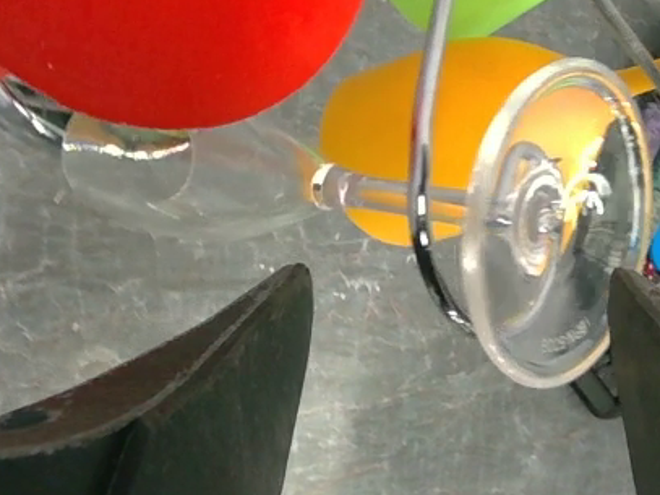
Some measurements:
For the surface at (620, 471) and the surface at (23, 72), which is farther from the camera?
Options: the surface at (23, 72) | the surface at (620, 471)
the surface at (620, 471)
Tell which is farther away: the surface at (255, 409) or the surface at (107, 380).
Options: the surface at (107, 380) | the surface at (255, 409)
the surface at (255, 409)
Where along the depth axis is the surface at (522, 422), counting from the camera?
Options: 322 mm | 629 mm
629 mm
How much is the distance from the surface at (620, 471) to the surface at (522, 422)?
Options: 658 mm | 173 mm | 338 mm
173 mm
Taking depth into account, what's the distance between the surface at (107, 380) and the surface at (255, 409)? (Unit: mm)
27 mm
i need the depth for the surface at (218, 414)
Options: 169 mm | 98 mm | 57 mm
98 mm
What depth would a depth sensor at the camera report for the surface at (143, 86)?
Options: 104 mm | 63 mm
104 mm
